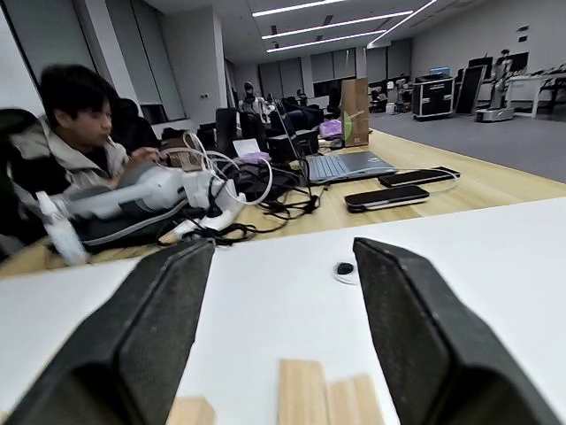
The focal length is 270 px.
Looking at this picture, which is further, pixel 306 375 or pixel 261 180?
pixel 261 180

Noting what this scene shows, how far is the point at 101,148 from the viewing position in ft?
3.57

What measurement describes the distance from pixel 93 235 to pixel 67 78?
2.120 feet

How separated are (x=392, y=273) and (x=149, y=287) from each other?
2.41 inches

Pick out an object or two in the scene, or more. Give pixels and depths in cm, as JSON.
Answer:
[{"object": "small round disc", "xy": [345, 268], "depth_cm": 35.8}]

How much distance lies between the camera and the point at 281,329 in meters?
0.28

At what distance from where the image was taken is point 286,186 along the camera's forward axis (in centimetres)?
73.3

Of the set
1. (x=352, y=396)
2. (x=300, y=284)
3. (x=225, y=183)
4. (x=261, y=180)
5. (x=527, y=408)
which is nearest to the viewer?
(x=527, y=408)

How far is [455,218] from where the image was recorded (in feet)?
1.43

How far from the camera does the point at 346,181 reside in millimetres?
743

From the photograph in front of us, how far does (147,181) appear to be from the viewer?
0.61 m

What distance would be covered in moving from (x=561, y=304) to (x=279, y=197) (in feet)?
1.86

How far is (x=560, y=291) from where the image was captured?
0.27m

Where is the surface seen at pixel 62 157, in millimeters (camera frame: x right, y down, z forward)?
(-765, -246, 932)

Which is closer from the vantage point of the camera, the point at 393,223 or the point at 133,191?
the point at 393,223

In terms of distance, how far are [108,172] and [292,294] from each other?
1115mm

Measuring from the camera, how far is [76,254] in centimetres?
53.1

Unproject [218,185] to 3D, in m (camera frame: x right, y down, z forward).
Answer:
(-0.137, -0.091, 0.575)
